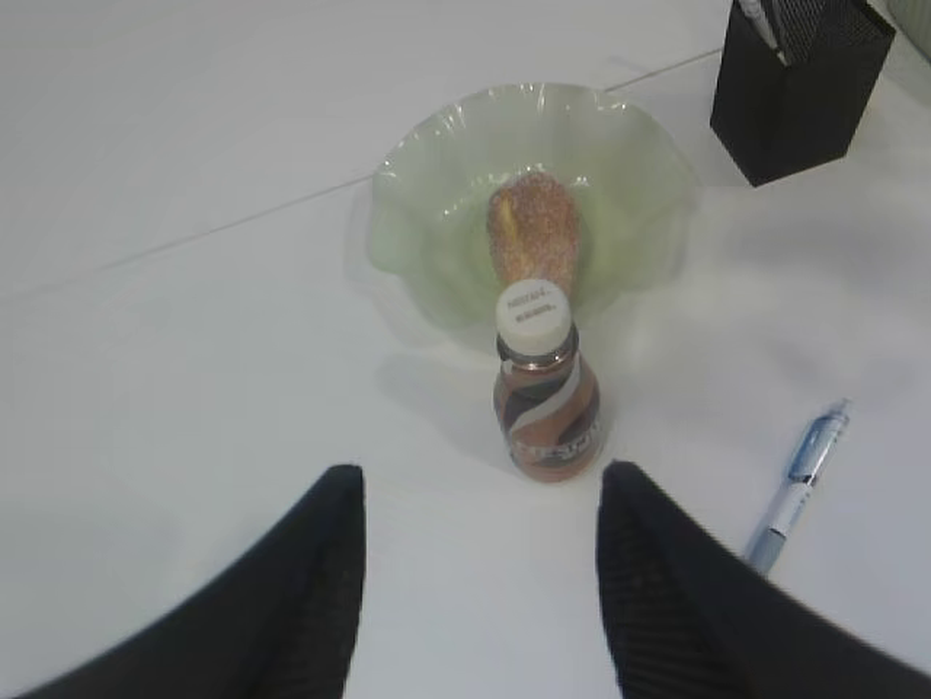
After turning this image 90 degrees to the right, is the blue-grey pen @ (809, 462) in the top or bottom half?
bottom
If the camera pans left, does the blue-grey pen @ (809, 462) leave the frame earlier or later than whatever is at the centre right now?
earlier
